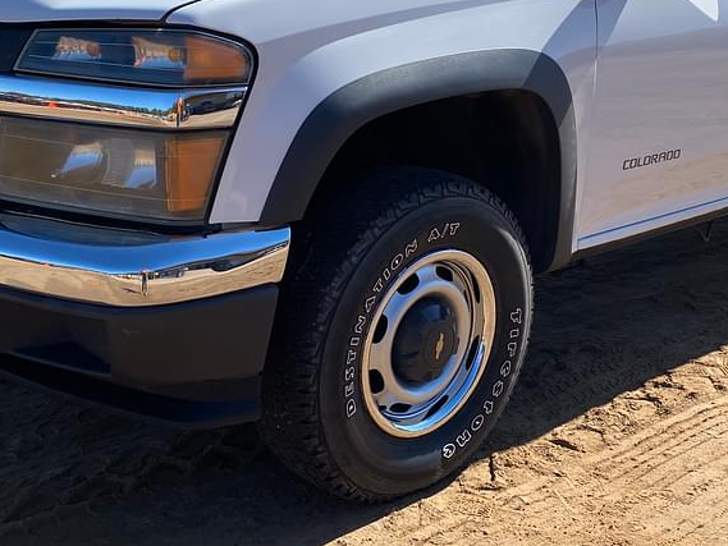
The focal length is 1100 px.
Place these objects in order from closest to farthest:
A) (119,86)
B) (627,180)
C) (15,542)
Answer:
(119,86), (15,542), (627,180)

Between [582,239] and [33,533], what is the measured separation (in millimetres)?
1724

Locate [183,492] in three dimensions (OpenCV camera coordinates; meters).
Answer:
(-0.49, 0.59, 3.06)

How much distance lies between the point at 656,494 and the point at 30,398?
1.94 metres

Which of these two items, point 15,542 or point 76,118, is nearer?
point 76,118

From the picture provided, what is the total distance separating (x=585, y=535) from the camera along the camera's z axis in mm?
2913

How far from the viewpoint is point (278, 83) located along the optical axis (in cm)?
238

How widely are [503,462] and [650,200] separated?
38.1 inches

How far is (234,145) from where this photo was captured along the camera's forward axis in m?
2.35

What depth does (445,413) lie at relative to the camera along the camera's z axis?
121 inches

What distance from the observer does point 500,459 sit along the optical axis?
3.31 m

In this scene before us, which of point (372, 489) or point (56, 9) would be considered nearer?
point (56, 9)

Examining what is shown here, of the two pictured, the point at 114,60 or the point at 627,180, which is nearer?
the point at 114,60

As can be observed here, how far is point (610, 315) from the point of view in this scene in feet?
14.7

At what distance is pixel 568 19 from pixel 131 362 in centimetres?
151

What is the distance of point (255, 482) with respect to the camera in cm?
312

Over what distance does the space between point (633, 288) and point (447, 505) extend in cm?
210

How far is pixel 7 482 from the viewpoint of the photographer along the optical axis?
3.06 metres

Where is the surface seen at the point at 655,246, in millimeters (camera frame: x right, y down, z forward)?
(1479, -135, 5488)

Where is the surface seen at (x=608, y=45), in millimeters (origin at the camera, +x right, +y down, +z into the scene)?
(705, -657, 3097)

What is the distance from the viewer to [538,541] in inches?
113

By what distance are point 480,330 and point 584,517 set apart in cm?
58

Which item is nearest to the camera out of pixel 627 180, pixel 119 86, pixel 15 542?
pixel 119 86
